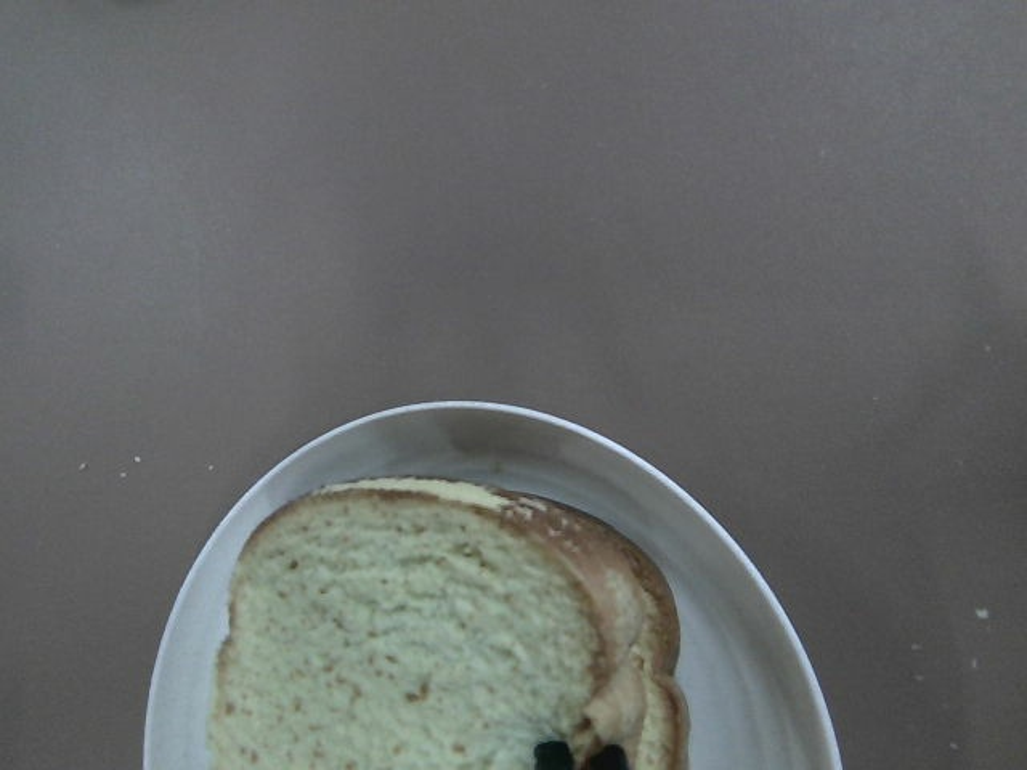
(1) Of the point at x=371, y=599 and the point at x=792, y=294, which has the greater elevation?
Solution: It's the point at x=371, y=599.
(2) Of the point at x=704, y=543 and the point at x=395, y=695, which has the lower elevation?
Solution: It's the point at x=704, y=543.
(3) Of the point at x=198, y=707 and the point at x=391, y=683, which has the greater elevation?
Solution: It's the point at x=391, y=683.
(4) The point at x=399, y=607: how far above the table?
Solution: It's 7.0 centimeters up.
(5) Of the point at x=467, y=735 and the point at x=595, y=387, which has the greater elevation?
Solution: The point at x=467, y=735 is higher.
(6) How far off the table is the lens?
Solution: The camera is at 22.0 centimeters.
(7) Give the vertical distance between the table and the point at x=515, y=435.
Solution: It's 1.8 centimeters up.
